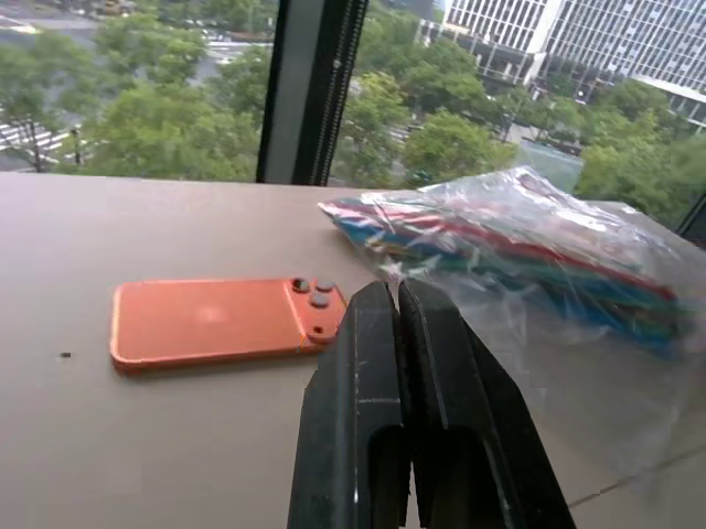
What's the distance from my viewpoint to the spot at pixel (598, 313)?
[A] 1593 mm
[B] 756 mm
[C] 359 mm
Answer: [C]
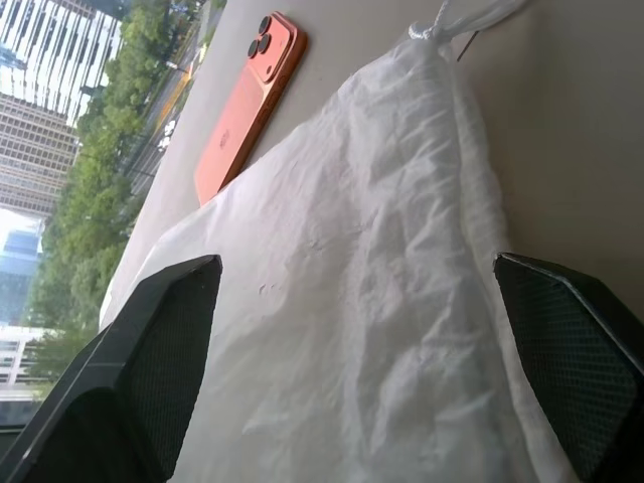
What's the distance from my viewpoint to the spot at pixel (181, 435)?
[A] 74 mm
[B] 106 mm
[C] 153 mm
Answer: [A]
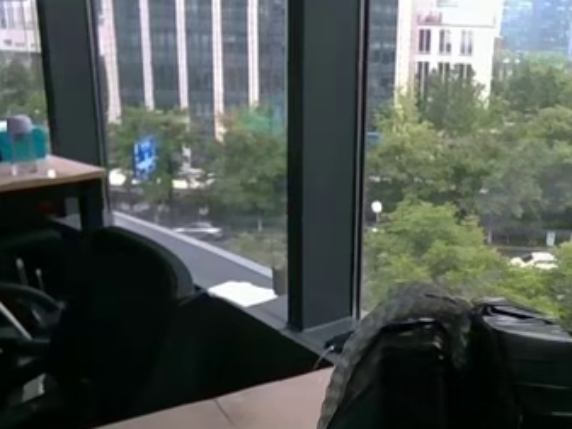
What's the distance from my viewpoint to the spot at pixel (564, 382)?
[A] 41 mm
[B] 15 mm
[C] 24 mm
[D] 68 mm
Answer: [D]
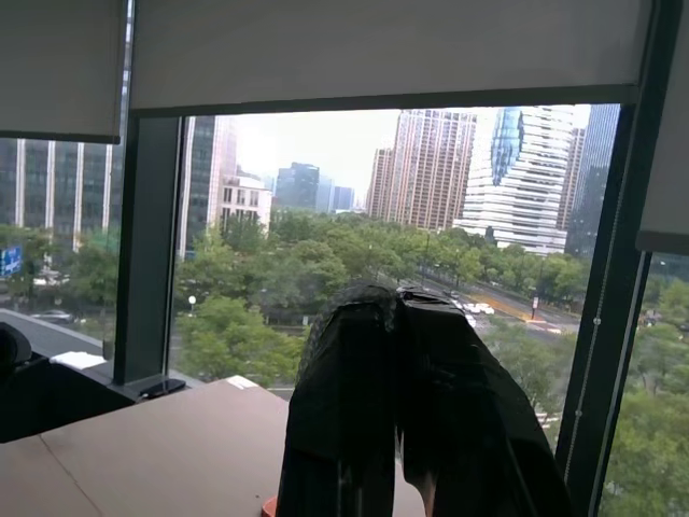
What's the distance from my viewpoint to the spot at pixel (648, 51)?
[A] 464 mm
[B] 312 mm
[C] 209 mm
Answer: [A]
